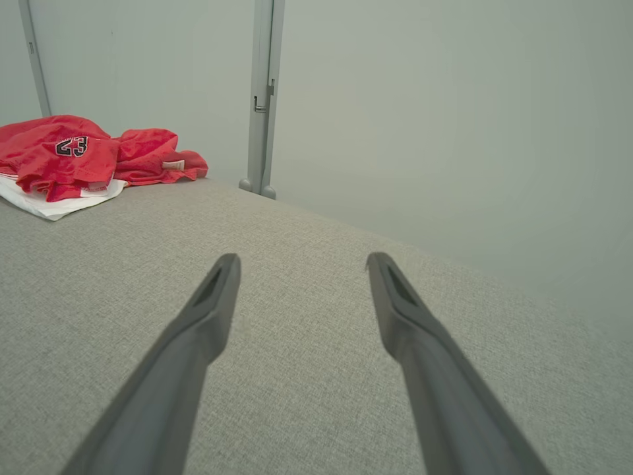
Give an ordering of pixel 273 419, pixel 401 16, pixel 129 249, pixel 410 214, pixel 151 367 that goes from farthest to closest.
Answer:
pixel 410 214, pixel 401 16, pixel 129 249, pixel 273 419, pixel 151 367

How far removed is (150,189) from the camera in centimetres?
42.4

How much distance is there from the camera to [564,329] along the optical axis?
314 millimetres

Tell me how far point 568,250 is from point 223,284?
67.4 cm

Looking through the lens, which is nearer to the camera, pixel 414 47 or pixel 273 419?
pixel 273 419

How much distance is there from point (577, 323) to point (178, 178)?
1.660ft

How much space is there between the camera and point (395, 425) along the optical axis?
194mm

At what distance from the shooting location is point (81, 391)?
0.596 feet

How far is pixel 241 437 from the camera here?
0.175 m

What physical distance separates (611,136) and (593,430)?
1.532 ft

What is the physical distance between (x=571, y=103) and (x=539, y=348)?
0.419m

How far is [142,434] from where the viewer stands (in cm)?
5.3

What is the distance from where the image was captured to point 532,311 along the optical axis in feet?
1.091

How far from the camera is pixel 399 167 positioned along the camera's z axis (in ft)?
2.169

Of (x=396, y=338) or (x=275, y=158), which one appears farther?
(x=275, y=158)

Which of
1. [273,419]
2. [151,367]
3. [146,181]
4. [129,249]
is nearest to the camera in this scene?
[151,367]

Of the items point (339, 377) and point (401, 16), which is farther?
point (401, 16)

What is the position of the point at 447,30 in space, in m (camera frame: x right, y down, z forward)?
(0.212, -0.335, 0.535)

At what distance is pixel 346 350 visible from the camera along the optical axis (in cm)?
23.5

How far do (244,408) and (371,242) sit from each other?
263mm

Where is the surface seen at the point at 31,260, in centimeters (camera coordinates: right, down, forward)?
(-24.9, 2.1, 26.3)

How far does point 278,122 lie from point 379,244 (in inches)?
18.28

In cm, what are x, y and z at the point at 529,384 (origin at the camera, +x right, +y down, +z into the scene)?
(15.3, 10.6, 24.2)
